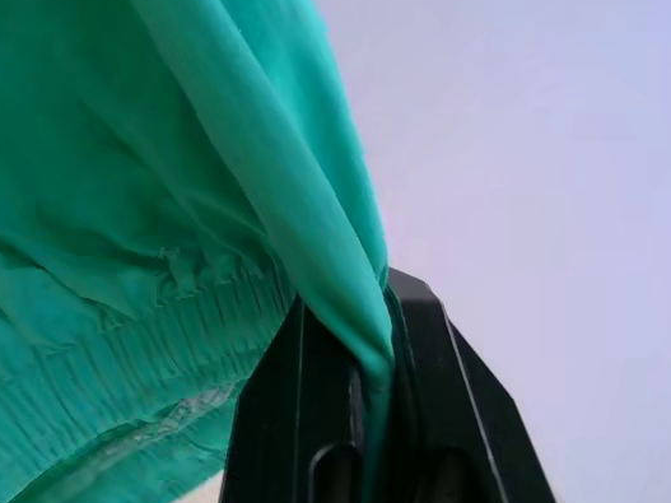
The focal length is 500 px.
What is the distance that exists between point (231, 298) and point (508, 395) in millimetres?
60

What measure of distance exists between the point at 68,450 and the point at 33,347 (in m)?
0.026

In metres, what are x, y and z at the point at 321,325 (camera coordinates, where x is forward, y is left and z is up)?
(0.067, 0.002, -0.010)

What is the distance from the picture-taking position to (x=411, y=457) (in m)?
0.061

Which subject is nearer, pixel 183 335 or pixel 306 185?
pixel 306 185

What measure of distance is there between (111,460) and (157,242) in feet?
0.201

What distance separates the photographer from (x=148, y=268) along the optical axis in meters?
0.106

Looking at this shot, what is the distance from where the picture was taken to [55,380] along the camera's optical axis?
0.109 m

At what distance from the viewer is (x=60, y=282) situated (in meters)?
0.105

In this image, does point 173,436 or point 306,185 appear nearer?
point 306,185

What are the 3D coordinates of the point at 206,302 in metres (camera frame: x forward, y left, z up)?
(0.106, 0.027, -0.011)

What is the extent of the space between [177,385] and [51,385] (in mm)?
28

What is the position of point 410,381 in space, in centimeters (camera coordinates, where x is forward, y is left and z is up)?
(6.3, -0.9, -1.6)

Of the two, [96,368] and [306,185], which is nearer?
[306,185]

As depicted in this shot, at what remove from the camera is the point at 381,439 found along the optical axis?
0.066 m

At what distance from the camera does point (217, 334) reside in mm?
107

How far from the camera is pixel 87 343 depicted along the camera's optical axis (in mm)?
108

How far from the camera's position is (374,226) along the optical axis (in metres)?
0.079

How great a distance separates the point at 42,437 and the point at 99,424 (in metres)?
0.013

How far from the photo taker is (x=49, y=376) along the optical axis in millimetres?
109

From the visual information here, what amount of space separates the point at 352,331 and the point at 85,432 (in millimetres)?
81
